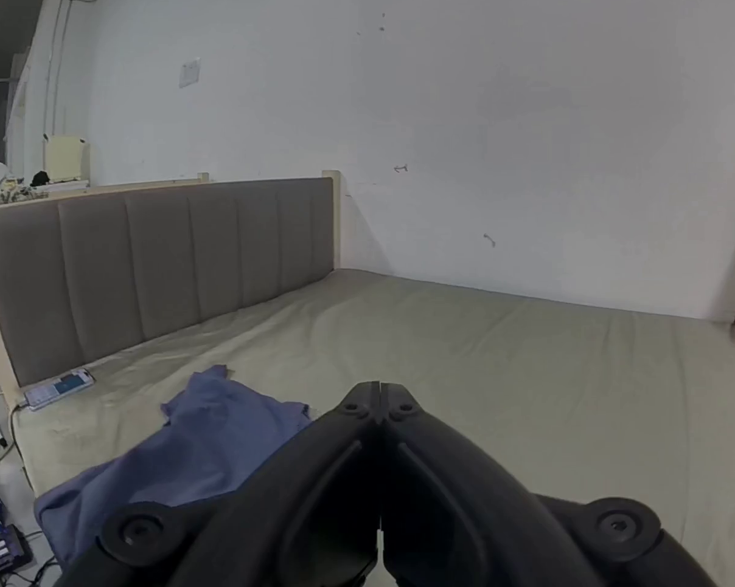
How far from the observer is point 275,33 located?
1240mm

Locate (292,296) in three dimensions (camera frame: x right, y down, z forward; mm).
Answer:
(-232, 11, 1066)

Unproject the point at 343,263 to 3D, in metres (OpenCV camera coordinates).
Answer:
(-0.099, -0.123, 1.419)

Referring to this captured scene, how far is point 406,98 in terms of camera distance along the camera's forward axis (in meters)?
1.07

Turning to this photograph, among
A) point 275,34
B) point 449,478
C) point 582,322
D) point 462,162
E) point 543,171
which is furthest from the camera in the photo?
point 275,34

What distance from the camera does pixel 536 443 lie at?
0.46 meters

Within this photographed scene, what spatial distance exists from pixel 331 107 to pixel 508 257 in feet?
2.90

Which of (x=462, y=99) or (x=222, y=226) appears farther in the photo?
(x=462, y=99)

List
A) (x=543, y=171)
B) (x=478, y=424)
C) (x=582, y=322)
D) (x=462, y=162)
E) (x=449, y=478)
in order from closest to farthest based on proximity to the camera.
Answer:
(x=449, y=478) → (x=478, y=424) → (x=582, y=322) → (x=543, y=171) → (x=462, y=162)

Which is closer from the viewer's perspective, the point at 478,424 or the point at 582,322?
the point at 478,424

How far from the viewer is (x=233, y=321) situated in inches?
34.15

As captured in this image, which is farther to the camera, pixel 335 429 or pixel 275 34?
pixel 275 34

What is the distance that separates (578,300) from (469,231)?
438mm

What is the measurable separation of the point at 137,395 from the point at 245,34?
1677 millimetres

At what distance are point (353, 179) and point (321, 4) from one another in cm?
79.9

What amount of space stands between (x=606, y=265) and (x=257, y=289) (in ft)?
3.56

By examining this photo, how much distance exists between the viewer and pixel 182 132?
174.2 centimetres

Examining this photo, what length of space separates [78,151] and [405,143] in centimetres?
355.4

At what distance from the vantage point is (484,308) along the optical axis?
0.96 m

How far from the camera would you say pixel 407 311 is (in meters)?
0.95

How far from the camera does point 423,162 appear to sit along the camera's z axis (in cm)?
112.3

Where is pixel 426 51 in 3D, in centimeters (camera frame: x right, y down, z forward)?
(20.5, -82.9, 98.1)

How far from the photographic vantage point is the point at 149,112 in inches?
74.83
